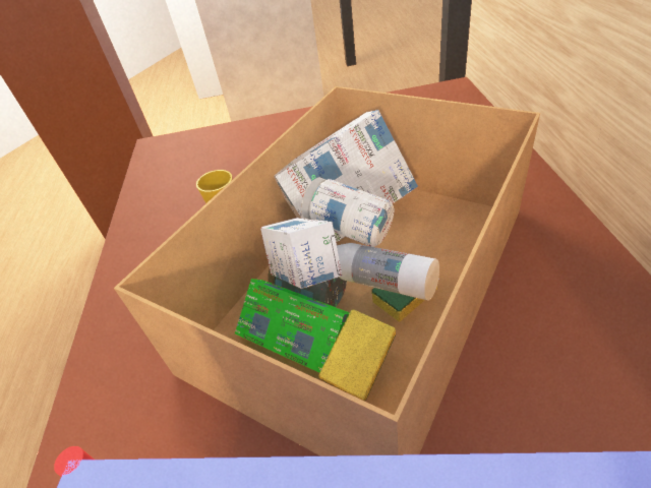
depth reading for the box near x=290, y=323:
710 millimetres.
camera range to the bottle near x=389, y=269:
645 millimetres.
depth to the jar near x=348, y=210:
662 millimetres.
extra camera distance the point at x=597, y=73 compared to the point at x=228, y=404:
112 millimetres.
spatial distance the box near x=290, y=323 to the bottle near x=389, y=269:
182 millimetres.
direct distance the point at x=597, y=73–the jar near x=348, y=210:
531 millimetres.
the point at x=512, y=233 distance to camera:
876 millimetres.
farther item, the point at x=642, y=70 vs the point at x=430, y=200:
The point at x=430, y=200.
